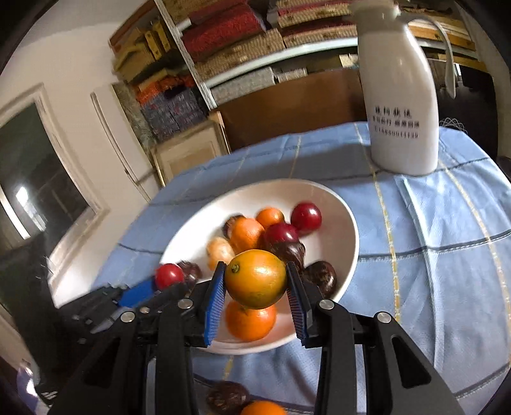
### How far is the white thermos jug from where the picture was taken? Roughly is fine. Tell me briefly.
The depth of the white thermos jug is 17 centimeters.

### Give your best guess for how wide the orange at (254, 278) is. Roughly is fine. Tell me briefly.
A grasp on the orange at (254, 278) requires a jaw opening of about 4 centimeters.

